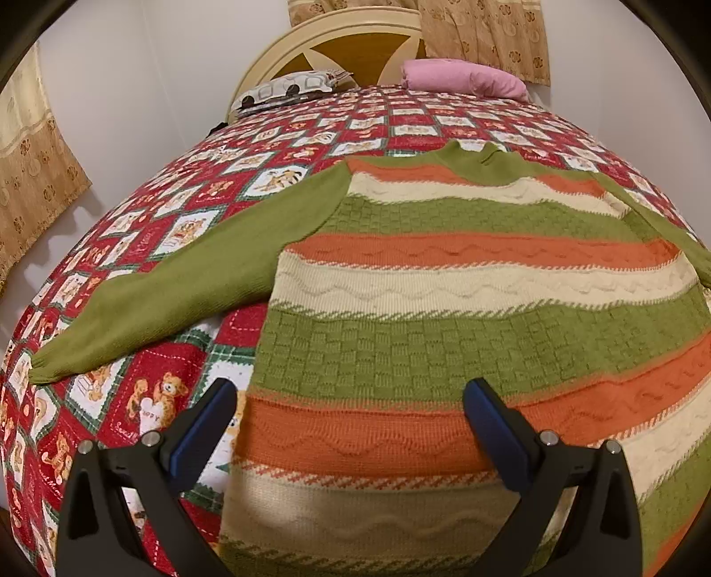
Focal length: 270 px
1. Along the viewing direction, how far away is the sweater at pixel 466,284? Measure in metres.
0.145
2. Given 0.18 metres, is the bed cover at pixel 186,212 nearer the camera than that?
no
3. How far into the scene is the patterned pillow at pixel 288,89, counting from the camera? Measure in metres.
1.002
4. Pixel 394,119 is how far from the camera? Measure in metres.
0.474
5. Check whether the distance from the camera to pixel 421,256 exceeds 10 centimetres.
yes
